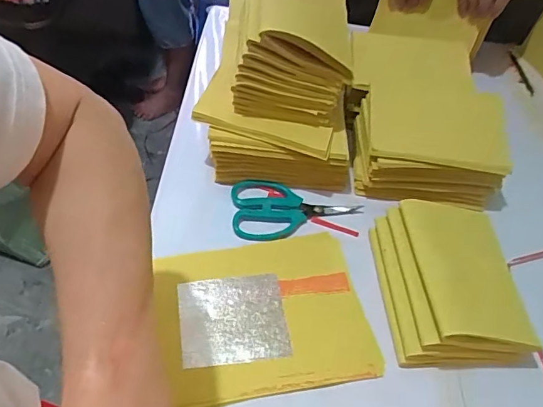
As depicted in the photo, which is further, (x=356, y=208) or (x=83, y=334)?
(x=356, y=208)

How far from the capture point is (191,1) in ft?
5.767

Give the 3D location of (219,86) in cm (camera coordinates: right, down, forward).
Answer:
(-6.6, -14.9, 59.8)

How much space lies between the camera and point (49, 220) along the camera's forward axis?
0.253 m

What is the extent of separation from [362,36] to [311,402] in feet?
1.747

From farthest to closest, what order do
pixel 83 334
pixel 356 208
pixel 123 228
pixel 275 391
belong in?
1. pixel 356 208
2. pixel 275 391
3. pixel 123 228
4. pixel 83 334

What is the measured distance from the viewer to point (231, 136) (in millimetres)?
534

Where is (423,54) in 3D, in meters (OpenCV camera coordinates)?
(0.227, -0.223, 0.713)

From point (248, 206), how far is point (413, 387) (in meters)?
0.257

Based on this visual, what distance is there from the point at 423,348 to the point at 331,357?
0.085 m

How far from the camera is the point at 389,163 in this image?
555 millimetres

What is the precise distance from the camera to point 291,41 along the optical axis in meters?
0.482

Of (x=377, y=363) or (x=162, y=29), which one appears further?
(x=162, y=29)

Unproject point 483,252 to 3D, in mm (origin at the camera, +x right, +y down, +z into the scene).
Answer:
(222, 52, 498)

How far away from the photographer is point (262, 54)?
1.620 feet

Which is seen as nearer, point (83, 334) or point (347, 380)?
point (83, 334)

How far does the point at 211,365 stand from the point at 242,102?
0.945 feet

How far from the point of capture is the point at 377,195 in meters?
0.589

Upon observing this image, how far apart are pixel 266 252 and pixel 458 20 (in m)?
0.516

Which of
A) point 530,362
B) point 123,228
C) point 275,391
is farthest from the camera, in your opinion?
point 530,362

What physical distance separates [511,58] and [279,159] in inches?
22.94

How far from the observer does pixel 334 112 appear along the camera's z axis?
54.6 cm

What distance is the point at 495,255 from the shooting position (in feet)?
1.619
